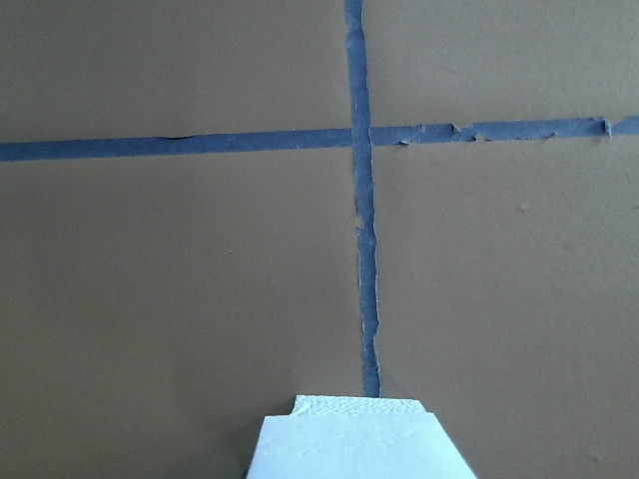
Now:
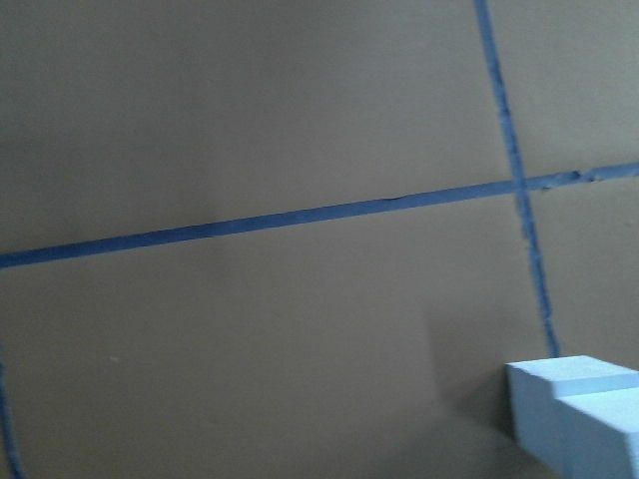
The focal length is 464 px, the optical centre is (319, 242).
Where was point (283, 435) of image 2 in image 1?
out of view
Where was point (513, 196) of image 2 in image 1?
[349, 151]
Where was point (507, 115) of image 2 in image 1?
[360, 37]
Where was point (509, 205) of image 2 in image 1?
[342, 163]
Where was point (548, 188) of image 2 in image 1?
[405, 144]
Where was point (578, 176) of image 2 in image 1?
[450, 131]
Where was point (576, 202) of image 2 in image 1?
[444, 171]
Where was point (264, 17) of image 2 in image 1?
out of view
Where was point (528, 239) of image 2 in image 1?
[362, 216]
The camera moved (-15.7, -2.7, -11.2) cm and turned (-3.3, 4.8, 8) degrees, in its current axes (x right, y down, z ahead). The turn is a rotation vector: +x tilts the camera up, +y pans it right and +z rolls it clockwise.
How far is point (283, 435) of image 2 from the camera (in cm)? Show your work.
Match in image 1: out of view, so can't triangulate
Depth ≈ 33.2 cm
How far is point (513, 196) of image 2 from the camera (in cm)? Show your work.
Match in image 1: (349, 151)
Lens distortion: small
With the camera's turn undone = (349, 151) rotated by (3.3, -4.8, -8) degrees = (295, 122)
Shift in x = 295 - 513 = -218 px
Pixels from centre = 295 - 319 = -24 px
Depth = (focal length * move right - pixels from centre * move ahead) / shift = (464 * (-15.7) - (-24) * (-11.2)) / (-218) = (-7284.8 - 268.8) / (-218) = -7553.6 / (-218) = 34.6 cm
